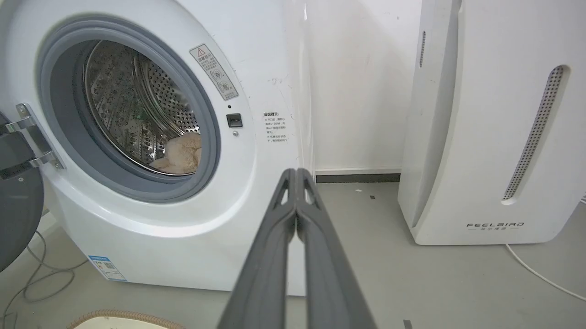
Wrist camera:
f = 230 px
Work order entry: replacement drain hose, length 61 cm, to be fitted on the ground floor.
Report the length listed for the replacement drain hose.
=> 61 cm
What depth does the camera see the point at 437,181 at, in centimetres? No need to be exact. Number only.
=> 53
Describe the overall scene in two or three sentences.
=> A white front-loading washing machine stands on the left, and a white appliance with a vertical perforated strip stands on the right, both on a plain grey floor. A pale wall is visible between them, and dark gripper fingers reach in from the bottom centre. Cables lie on the floor on both sides.
What is the depth value of the point seen at 181,155, in centimetres? No need to be exact. Number only.
=> 61
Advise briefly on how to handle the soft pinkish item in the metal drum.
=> Grasp it gently and lift it out slowly.
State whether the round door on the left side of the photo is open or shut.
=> The round door is open, swung out to the left.
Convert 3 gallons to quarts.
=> 12 quarts
